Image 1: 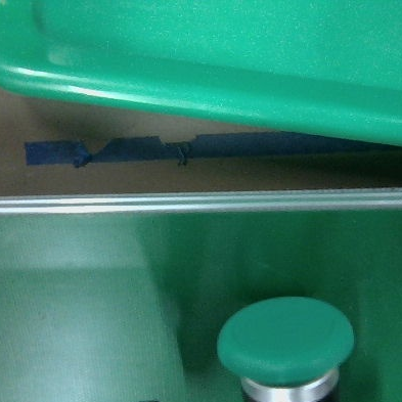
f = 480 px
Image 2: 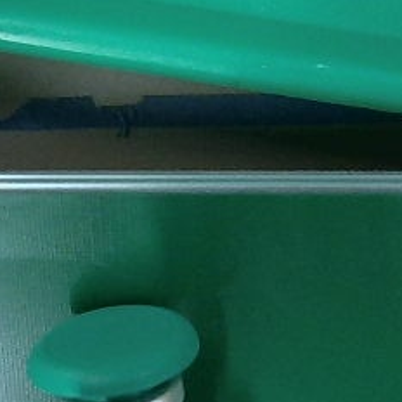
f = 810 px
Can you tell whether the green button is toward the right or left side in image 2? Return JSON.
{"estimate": "left"}

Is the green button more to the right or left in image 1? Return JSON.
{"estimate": "right"}

